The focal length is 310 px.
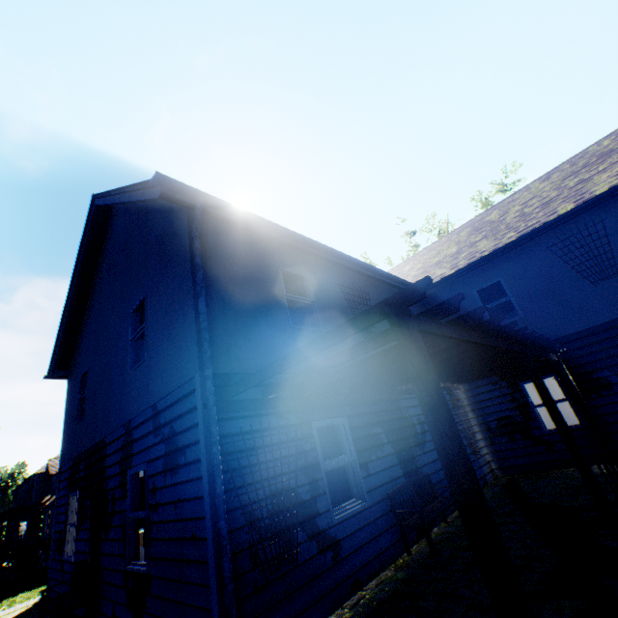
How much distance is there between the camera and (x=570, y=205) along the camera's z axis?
9867 mm

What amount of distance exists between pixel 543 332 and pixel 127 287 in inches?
486

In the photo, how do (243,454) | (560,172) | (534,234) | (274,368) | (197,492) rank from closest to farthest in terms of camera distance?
(274,368), (197,492), (243,454), (534,234), (560,172)

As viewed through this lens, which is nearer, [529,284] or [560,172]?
[529,284]

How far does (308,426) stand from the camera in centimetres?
560

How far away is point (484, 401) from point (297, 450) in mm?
8397

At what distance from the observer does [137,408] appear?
20.3ft

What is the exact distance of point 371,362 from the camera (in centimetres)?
474

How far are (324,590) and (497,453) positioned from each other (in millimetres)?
8383

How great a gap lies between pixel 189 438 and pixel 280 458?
4.65 feet

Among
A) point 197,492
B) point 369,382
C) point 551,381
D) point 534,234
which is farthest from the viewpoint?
point 551,381

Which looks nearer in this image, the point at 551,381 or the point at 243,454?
the point at 243,454

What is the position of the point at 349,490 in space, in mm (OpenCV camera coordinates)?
(770, 3479, 5938)

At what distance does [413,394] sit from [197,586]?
6713 mm

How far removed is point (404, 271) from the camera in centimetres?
1711

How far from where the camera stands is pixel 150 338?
20.6ft

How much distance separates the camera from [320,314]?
7.42 meters

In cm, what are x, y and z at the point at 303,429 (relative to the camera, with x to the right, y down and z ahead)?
(-9, 214, 550)

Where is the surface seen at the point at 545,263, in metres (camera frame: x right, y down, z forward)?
(7.71, -1.50, 10.09)

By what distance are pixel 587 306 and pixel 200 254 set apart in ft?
35.8

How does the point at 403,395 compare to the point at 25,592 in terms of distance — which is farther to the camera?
the point at 25,592

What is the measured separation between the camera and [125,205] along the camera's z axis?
9.50 meters

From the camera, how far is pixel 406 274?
16.3 metres
